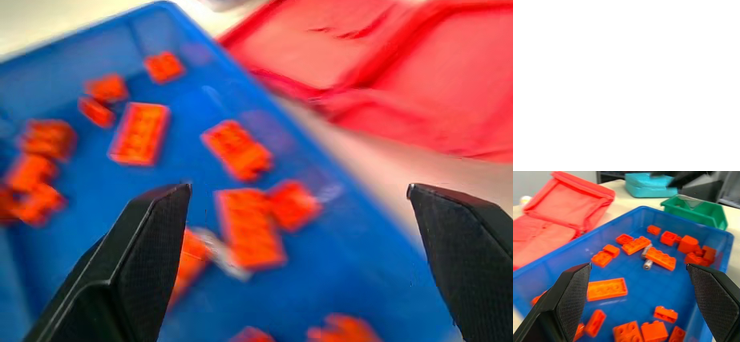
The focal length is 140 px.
please estimate depth for the battery near [647, 264]
Use centimeters.

approximately 26.8cm

Camera-to-spot at pixel [615, 314] range in centimeters?

approximately 20.3cm

How far are the battery near [647, 264] and the spot at pixel [562, 330] from each other in centimeters?

approximately 22.0cm

Range to the spot at pixel [649, 300] in centimeters?

approximately 22.4cm

